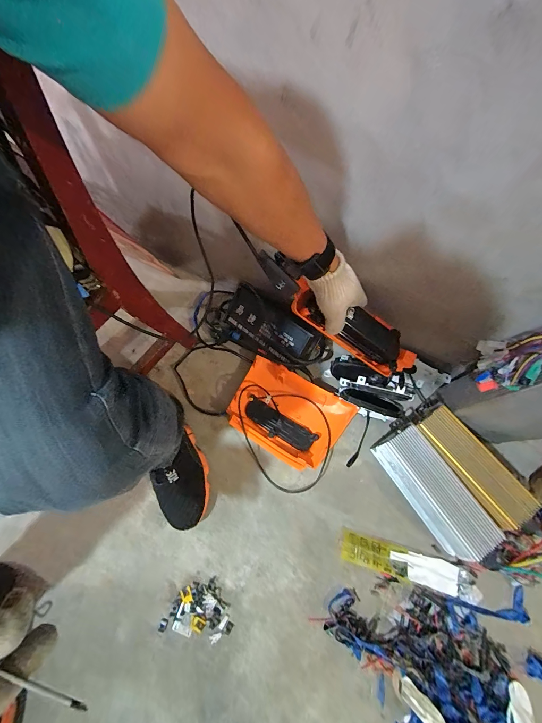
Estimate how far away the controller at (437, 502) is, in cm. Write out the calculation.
Edge pixels: (387, 436), (485, 556)
Actual size ≈ 29.2 cm
Size in pixels = sqrt((485 - 387)^2 + (556 - 436)^2) = 155 px
Focal length ≈ 300 px
Depth = focal length * actual size / size in pixels = 300 * 29.2 / 155 = 56.5 cm
